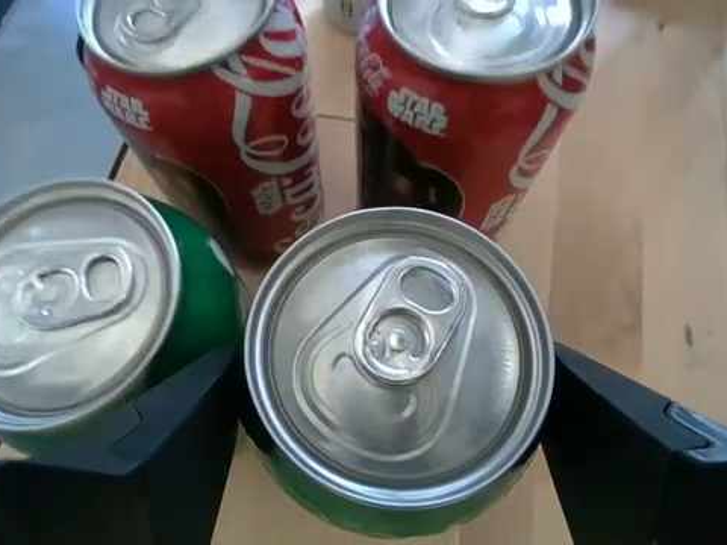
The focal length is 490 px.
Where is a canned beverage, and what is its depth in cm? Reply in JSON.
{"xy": [476, 65], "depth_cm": 11.5}
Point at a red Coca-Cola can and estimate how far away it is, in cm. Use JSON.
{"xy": [196, 65], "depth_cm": 12.1}
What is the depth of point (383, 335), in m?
0.091
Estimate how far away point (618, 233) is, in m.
0.275
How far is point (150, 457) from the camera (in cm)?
6.5
